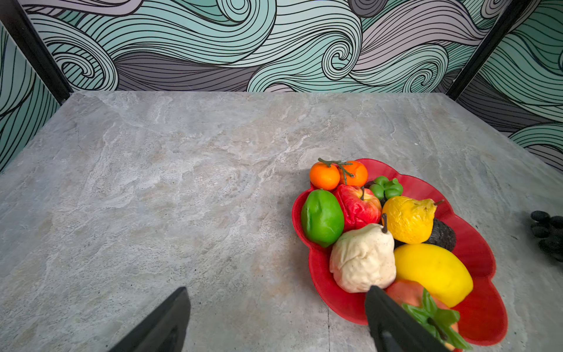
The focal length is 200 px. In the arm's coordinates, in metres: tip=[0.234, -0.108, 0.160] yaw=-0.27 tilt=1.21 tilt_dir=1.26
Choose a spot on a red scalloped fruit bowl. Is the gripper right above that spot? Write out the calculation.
Red scalloped fruit bowl: pixel (481, 267)
Going straight down, the gripper lands at: (260, 339)
Gap right in the image ≈ 0.271 m
Gap up in the image ≈ 0.063 m
Image right, in the arm's axes = (cos(yaw), sin(yaw)) = (cos(-0.27), sin(-0.27)) = (0.964, -0.267)
Image up, in the arm's axes = (-sin(yaw), cos(yaw)) = (0.267, 0.964)
Move = gap right × image right + gap up × image up = 0.271 × (0.964, -0.267) + 0.063 × (0.267, 0.964) = (0.278, -0.012) m
Goal = tip + move = (0.234, -0.108) + (0.278, -0.012) = (0.512, -0.120) m
Distance to move = √(0.278² + (-0.012)²) = 0.278 m
Lined up (within 0.02 m)? 0.278 ≥ 0.02, so no
